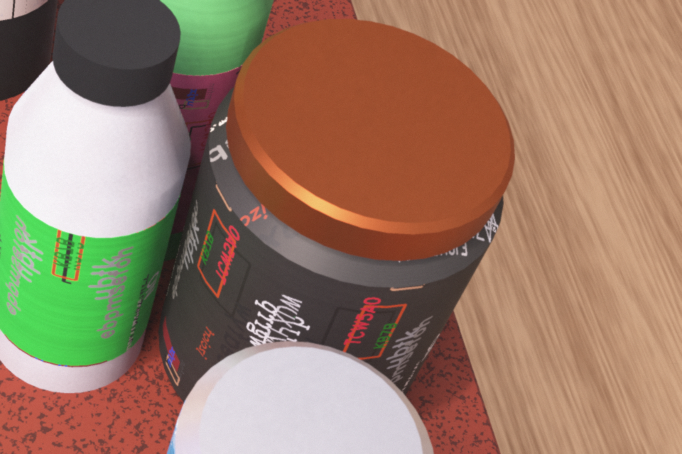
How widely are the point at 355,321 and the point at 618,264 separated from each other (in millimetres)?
1123

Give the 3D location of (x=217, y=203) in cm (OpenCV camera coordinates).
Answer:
(-3.3, -0.6, 33.8)

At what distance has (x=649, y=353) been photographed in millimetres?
1350

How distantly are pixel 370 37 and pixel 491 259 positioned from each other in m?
1.033

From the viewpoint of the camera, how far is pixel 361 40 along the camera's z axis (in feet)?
1.169

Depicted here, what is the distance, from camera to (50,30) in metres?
0.464

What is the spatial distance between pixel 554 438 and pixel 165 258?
2.879 feet

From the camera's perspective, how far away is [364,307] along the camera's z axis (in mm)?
335

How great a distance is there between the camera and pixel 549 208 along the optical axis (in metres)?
1.448

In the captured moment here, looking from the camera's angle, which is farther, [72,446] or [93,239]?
[72,446]

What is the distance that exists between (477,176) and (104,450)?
0.144 m

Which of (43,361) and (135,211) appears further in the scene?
(43,361)

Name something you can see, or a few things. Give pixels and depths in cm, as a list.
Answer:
- bottle [90,195]: 32.6 cm

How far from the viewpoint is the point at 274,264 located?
13.01 inches

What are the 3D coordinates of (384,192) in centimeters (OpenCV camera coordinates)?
(1.1, -0.9, 32.2)

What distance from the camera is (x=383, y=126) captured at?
337 mm

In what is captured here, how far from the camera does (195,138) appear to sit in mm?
391
